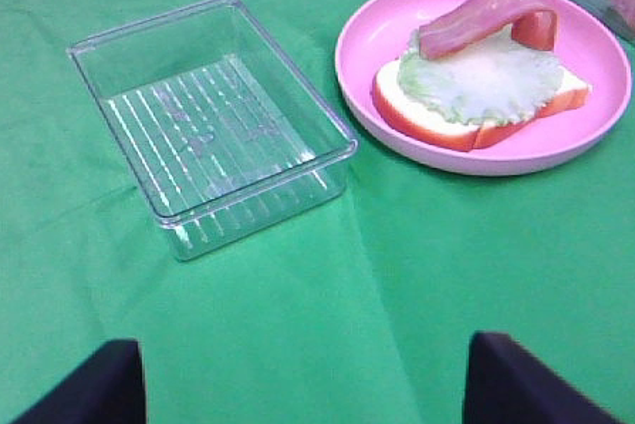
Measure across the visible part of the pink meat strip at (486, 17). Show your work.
Real size: about 8.7 cm
Endpoints: (430, 22), (555, 11)
Apparent size = sqrt((555 - 430)^2 + (22 - 11)^2) = 125 px
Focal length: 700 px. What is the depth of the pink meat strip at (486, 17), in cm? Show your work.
Depth = focal length * real size / apparent size = 700 * 8.7 / 125 = 48.7 cm
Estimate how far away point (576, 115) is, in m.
0.511
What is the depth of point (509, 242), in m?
0.442
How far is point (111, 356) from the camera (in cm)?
10.8
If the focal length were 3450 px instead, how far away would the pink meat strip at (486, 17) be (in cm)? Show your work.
Depth = focal length * real size / apparent size = 3450 * 8.7 / 125 = 240.1 cm
